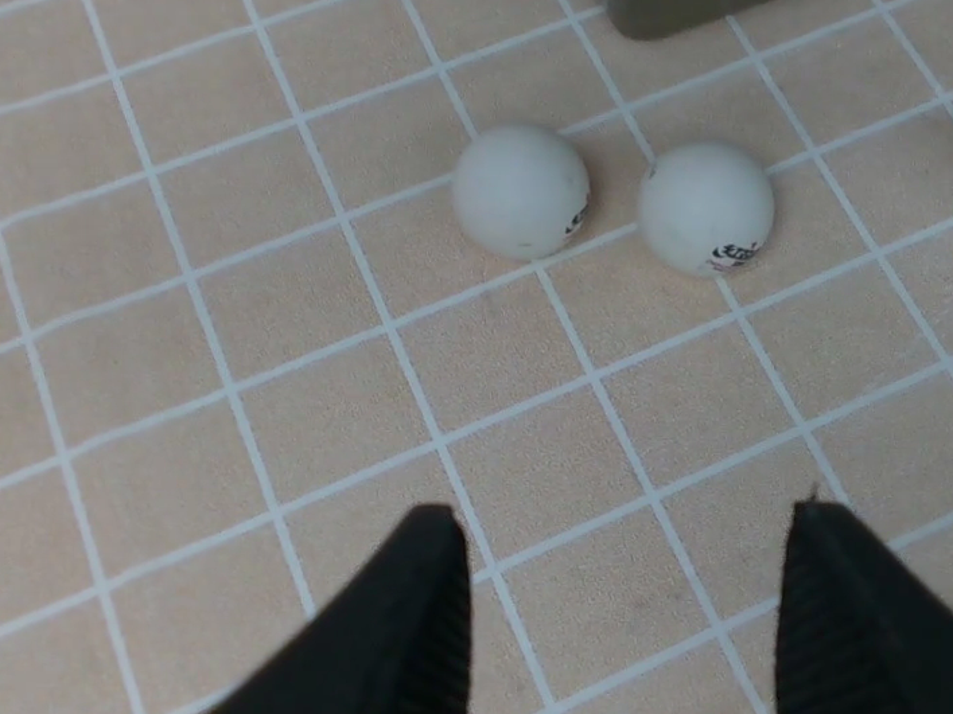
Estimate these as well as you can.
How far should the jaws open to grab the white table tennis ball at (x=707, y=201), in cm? 3.8 cm
